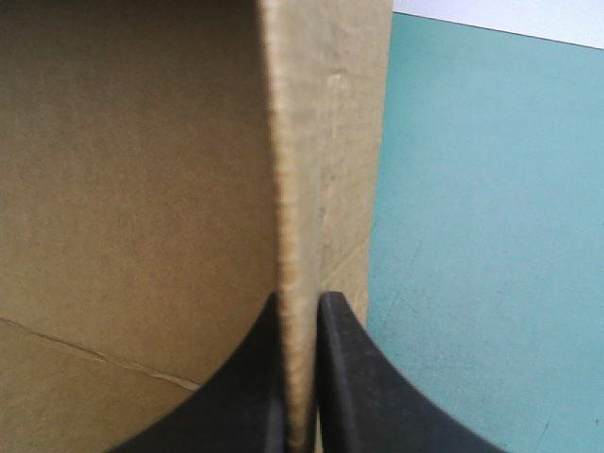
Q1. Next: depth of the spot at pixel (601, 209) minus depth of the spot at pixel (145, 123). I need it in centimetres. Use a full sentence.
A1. The range offset of the spot at pixel (601, 209) beyond the spot at pixel (145, 123) is 23.5cm.

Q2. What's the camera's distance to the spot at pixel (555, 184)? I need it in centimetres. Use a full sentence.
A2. The range from the camera to the spot at pixel (555, 184) is 45.2cm.

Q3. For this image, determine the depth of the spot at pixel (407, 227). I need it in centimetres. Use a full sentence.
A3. The spot at pixel (407, 227) appears at a camera distance of 45.1cm.

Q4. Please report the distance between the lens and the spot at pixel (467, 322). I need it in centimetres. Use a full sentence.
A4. From the viewpoint of this photo, the spot at pixel (467, 322) is 40.7cm away.

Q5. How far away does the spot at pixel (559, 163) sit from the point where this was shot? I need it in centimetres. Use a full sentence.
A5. In camera coordinates, the spot at pixel (559, 163) has a depth of 46.0cm.

